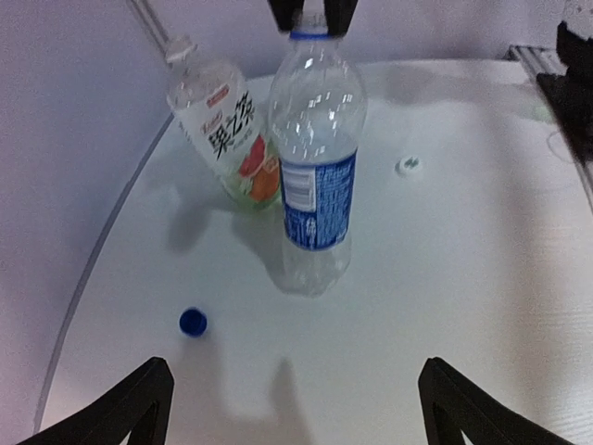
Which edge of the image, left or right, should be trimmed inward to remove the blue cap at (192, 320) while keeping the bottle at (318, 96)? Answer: left
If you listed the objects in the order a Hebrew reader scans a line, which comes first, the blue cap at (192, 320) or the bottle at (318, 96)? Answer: the bottle
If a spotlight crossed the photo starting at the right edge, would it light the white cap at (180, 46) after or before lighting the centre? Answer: after
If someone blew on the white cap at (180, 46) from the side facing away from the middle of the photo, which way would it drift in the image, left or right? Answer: right
